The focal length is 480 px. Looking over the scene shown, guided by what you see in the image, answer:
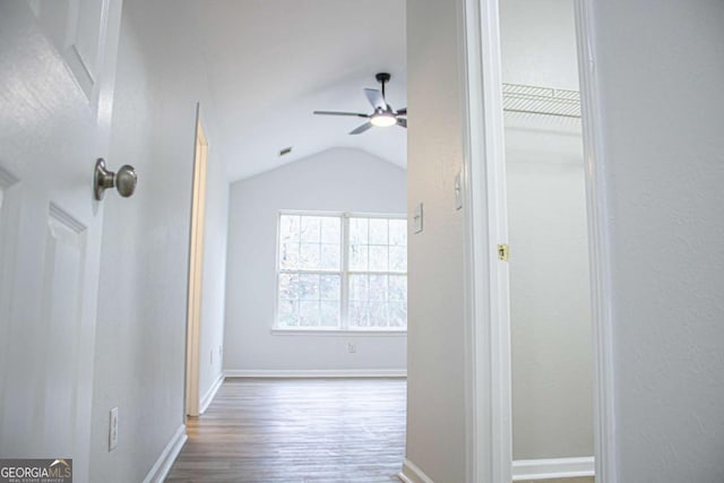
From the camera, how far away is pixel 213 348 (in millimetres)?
4559

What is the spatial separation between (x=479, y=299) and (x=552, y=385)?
103 centimetres

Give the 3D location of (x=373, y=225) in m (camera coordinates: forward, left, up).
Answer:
(6.23, -0.15, 0.20)

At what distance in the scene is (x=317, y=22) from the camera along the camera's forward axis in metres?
3.13

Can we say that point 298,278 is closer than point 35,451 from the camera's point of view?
No

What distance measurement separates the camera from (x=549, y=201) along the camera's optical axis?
2.44 m

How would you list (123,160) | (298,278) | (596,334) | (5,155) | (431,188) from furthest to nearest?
(298,278)
(431,188)
(123,160)
(596,334)
(5,155)

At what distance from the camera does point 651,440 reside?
0.88 metres

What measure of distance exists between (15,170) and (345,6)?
9.70 ft

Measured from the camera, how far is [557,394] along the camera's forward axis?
231cm

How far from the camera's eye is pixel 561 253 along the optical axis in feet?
7.88

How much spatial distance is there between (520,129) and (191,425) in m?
2.77

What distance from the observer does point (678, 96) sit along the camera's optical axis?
90cm

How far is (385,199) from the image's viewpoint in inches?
246

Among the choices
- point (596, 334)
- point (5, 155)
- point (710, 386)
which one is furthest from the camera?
point (596, 334)

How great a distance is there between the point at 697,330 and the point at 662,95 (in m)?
0.44

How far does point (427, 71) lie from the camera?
2.21 m

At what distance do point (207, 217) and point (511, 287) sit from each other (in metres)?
2.52

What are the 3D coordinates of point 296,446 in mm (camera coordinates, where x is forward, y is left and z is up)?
(2807, 378, -1189)

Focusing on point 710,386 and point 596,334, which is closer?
point 710,386

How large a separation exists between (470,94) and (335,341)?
4.58 metres

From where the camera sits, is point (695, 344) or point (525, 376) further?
point (525, 376)

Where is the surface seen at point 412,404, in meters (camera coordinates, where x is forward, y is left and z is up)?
(2.24, -0.23, -0.75)
